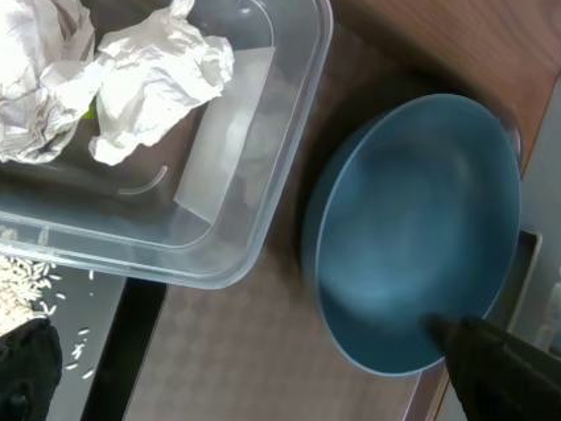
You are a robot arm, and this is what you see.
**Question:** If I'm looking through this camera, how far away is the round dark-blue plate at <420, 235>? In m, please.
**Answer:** 0.361

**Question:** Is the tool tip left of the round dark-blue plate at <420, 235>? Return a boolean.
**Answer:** True

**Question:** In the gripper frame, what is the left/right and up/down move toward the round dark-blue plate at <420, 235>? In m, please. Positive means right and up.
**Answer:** (0.144, -0.122)

